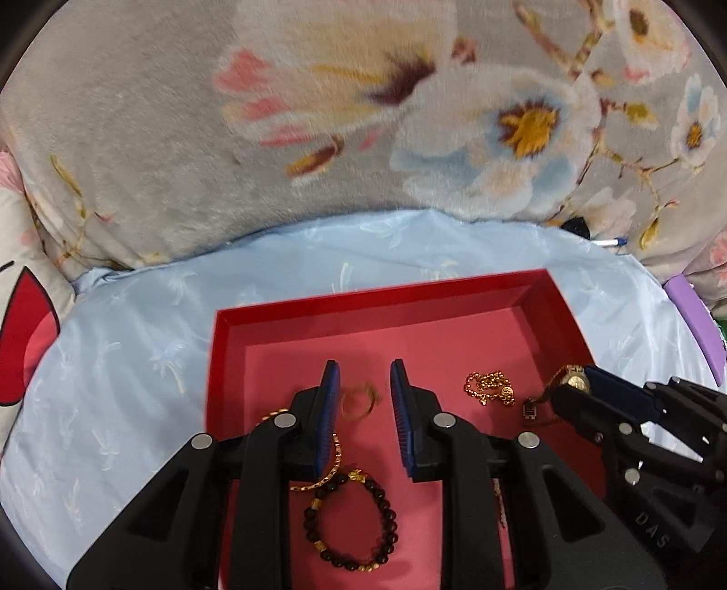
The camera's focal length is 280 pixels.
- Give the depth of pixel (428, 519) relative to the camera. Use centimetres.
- 13 cm.
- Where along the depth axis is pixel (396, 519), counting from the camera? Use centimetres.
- 13 cm.
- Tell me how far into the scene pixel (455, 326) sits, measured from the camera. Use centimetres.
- 21 cm.
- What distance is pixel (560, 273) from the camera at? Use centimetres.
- 25 cm.
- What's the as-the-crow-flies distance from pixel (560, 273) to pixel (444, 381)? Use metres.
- 0.19 m.
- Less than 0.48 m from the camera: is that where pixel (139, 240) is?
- Yes.
